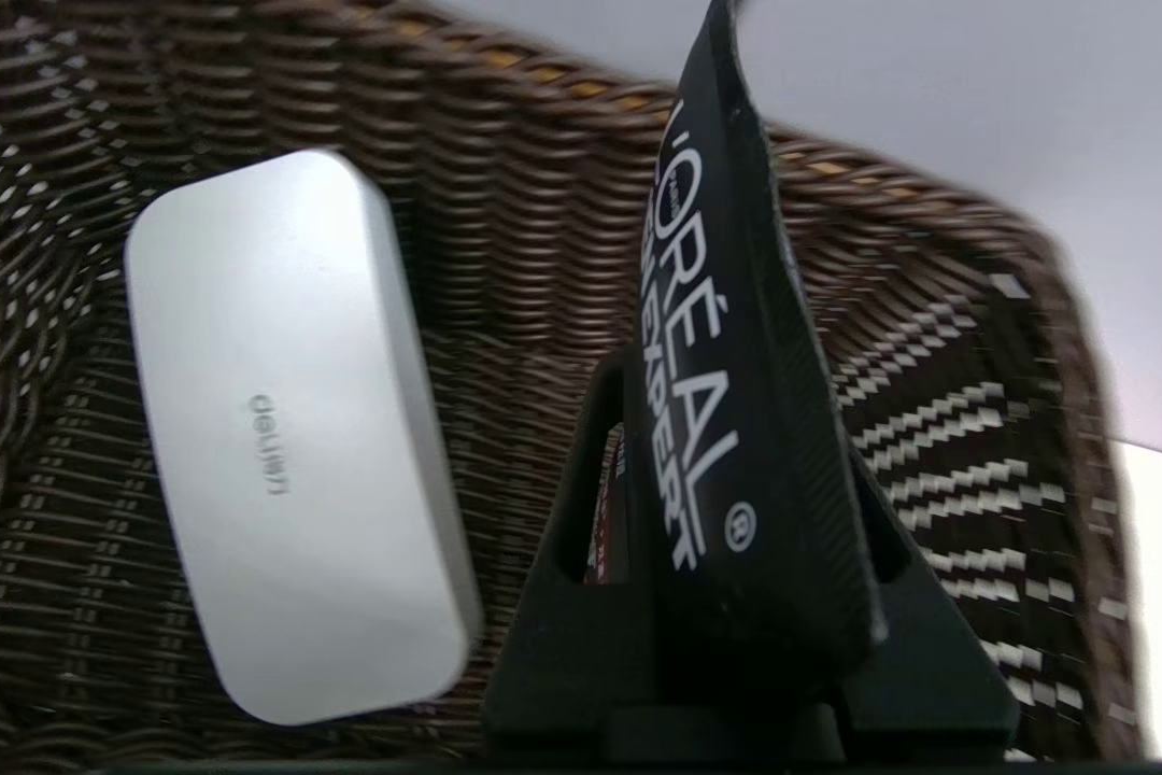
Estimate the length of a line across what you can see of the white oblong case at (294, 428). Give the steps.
Actual size ~ 12.9 cm
Endpoints: (234, 170), (360, 713)
Size in pixels = sqrt((360 - 234)**2 + (713 - 170)**2) = 557 px
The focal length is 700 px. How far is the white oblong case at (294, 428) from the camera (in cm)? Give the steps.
Depth = focal length * actual size / size in pixels = 700 * 12.9 / 557 = 16.2 cm
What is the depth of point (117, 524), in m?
0.19
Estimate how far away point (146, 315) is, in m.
0.16
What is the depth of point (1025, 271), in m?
0.18
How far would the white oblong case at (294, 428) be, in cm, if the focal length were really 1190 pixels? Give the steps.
Depth = focal length * actual size / size in pixels = 1190 * 12.9 / 557 = 27.6 cm
